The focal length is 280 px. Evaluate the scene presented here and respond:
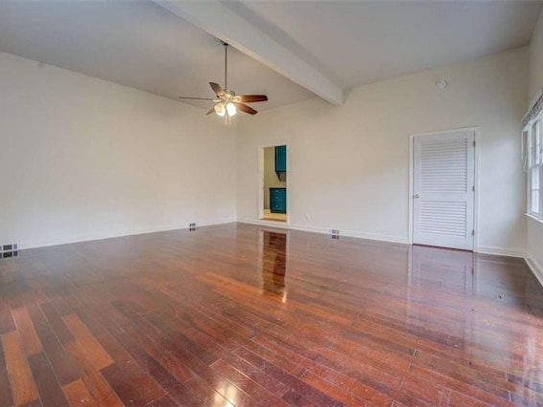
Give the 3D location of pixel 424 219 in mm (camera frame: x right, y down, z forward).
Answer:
(2824, 292, 5209)

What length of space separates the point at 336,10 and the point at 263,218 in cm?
563

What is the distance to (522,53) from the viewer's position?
4.29 meters

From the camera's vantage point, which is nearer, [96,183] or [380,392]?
[380,392]

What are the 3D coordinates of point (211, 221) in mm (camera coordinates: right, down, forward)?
(-1711, 501, 7734)

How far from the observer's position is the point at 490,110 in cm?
455

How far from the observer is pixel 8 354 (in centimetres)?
176

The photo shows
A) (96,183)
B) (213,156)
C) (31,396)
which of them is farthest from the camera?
(213,156)

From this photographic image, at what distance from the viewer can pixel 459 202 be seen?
4.86 metres

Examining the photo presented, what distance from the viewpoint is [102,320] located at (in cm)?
224

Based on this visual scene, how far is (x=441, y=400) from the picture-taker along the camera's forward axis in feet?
4.81

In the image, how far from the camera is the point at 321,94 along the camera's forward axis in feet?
17.5

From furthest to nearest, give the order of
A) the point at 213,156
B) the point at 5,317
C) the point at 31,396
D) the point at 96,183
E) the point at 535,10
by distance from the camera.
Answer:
the point at 213,156, the point at 96,183, the point at 535,10, the point at 5,317, the point at 31,396

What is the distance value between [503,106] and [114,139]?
23.2 ft

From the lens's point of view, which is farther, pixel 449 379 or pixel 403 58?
pixel 403 58

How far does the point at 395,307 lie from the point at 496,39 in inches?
162

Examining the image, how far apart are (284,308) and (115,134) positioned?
17.3ft

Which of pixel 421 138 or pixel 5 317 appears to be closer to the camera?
pixel 5 317

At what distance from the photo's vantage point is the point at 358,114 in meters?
5.90

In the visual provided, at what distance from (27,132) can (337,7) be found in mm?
5296

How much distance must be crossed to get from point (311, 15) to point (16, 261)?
5.29 meters

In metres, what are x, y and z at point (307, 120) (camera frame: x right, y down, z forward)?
(0.85, -2.01, 6.72)

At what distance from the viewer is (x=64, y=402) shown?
4.52ft
